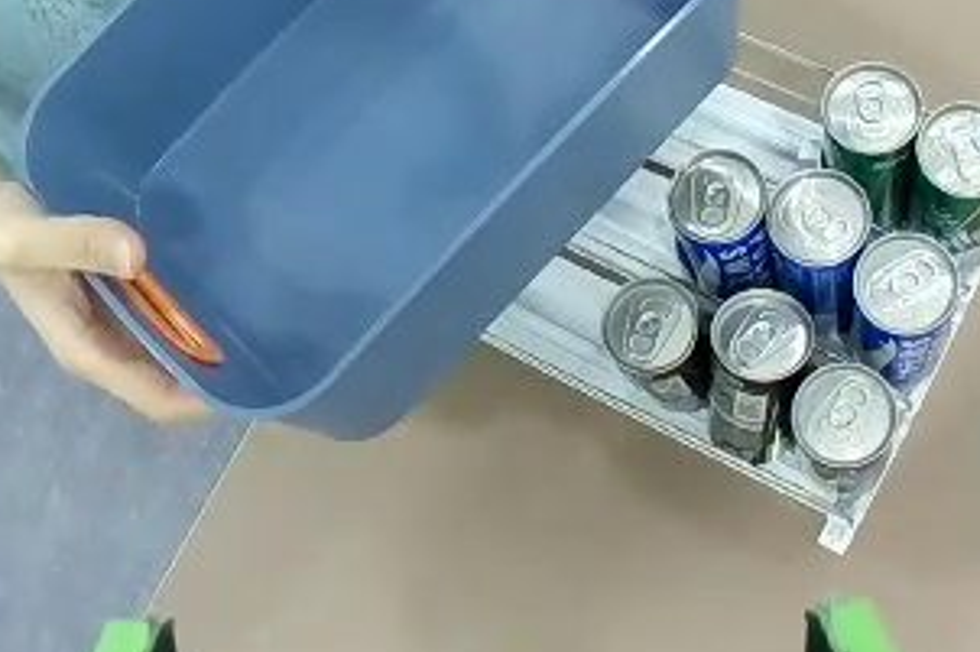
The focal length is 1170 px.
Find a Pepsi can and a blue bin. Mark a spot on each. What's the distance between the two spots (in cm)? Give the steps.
Pepsi can: at (718, 193), depth: about 58.3 cm
Blue bin: at (394, 79), depth: about 59.0 cm
Difference across the image: about 17.5 cm
Depth difference = 59.0 - 58.3 = 0.7 cm
Straight-line distance = sqrt(difference across the image^2 + depth difference^2) = sqrt(17.5^2 + 0.7^2) = 17.5 cm
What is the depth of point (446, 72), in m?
0.583
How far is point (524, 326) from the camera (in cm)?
73.7
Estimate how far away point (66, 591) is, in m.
1.773
